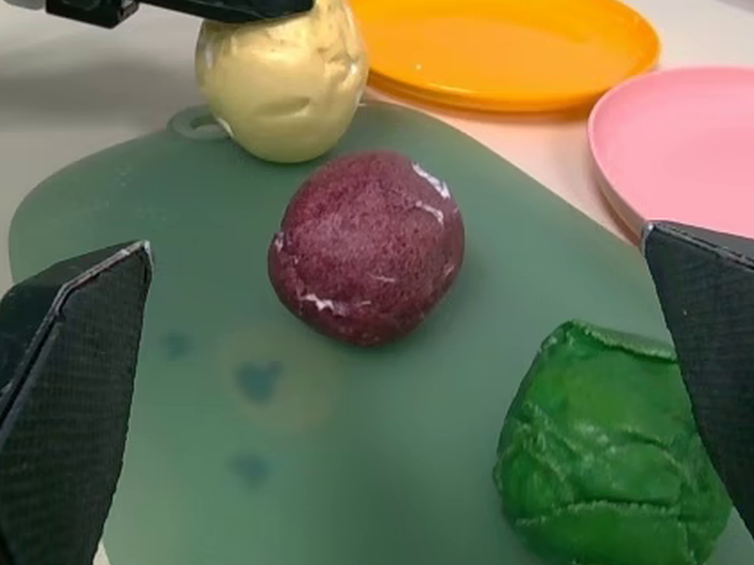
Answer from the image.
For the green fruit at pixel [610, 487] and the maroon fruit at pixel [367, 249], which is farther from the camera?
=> The maroon fruit lies farther out.
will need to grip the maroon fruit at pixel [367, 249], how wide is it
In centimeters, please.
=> Best guess: 5.5 centimeters.
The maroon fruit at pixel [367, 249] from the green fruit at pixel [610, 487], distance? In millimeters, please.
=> ~86 millimeters
